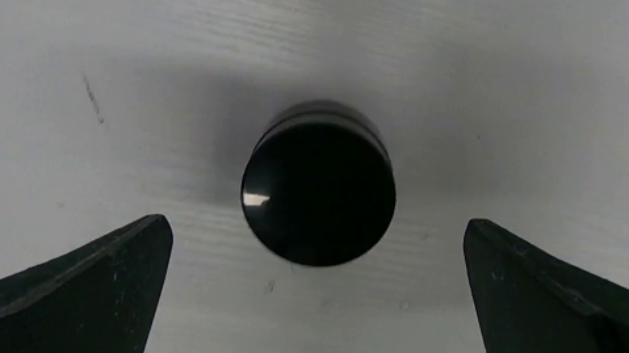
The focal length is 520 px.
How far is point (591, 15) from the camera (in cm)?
16.4
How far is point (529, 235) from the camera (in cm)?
18.9
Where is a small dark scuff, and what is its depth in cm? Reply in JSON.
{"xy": [88, 91], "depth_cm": 17.3}
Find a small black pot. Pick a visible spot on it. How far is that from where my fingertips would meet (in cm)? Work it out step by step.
Where the fingertips would meet: pixel (317, 226), depth ≈ 14.9 cm
Small black pot: pixel (319, 193), depth ≈ 14.7 cm
Ahead = object depth - fingertip depth = 14.7 - 14.9 = -0.2 cm
Right of the fingertips ≈ 0.1 cm
Down from the fingertips ≈ -1.0 cm
Distance = √(ahead² + right² + down²) = √((-0.2)² + 0.1² + (-1.0)²) = 1.0 cm
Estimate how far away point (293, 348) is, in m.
0.204
